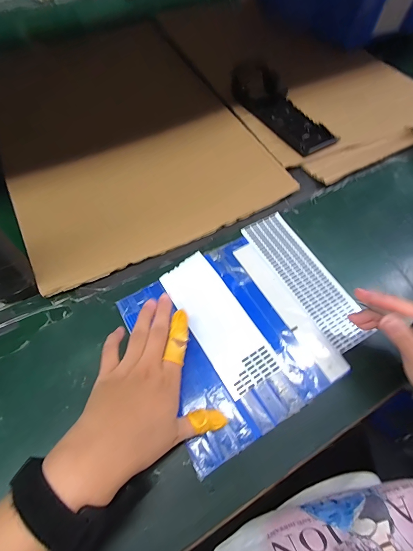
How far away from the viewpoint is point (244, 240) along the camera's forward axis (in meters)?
0.412

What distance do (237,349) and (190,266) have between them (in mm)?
118

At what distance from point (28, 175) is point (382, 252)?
0.538 meters

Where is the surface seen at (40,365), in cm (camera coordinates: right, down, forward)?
(-18.4, 9.9, 33.2)

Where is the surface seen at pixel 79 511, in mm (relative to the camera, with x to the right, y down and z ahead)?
(-81, 150, 191)

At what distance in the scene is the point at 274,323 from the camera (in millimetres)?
353

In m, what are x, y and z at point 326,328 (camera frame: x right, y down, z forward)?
(0.144, 0.064, 0.361)

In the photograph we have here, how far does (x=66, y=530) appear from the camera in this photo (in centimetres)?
18.7

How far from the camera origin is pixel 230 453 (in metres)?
0.288

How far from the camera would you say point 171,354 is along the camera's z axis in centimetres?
28.0

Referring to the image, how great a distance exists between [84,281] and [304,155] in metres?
0.380

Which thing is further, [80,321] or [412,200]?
[412,200]

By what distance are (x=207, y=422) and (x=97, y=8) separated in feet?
3.354

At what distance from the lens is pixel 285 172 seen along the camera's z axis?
46.2cm

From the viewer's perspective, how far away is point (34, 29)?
2.410 ft

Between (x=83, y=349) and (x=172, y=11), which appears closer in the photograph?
(x=83, y=349)

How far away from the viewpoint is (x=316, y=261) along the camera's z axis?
0.404 meters

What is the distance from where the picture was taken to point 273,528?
245 millimetres

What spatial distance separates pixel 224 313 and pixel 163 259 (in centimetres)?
11.0

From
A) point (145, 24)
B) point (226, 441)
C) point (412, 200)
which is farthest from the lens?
point (145, 24)

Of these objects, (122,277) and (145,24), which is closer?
(122,277)

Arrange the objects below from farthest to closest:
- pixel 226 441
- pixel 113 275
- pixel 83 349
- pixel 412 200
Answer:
pixel 412 200
pixel 113 275
pixel 83 349
pixel 226 441

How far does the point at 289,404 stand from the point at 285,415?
0.011m
